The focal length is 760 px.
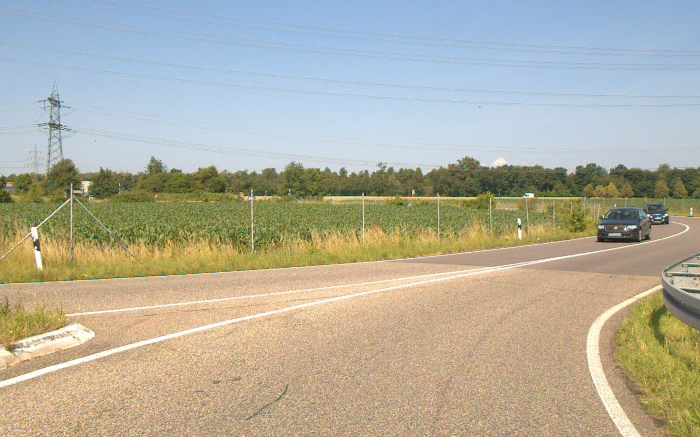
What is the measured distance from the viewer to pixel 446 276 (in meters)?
16.6

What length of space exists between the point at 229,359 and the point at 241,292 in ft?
18.7

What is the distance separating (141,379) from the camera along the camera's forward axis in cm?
654

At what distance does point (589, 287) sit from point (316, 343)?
8.34 m

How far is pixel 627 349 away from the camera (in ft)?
28.7

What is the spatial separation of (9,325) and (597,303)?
9270mm

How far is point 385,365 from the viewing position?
7441 mm

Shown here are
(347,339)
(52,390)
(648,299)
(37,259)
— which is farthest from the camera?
(37,259)

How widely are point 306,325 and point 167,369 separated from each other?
294 cm

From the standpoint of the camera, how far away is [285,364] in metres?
7.40

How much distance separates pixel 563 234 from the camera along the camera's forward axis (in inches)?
1467

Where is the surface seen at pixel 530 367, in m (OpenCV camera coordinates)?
(1.79, 1.40, 7.61)

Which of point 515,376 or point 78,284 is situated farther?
point 78,284

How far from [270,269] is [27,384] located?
12.4m

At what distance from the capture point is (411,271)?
1810cm

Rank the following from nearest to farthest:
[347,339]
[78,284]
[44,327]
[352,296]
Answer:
[44,327], [347,339], [352,296], [78,284]

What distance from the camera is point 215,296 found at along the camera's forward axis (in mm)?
12708

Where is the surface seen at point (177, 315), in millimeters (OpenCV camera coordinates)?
(-2392, 1278, 10527)

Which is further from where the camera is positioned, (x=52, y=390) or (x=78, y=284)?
(x=78, y=284)

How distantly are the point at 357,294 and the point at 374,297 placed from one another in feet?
1.33

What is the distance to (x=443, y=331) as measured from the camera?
962 centimetres

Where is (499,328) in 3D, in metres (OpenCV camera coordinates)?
(1.93, 1.35, 9.93)

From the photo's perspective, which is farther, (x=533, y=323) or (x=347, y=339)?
(x=533, y=323)
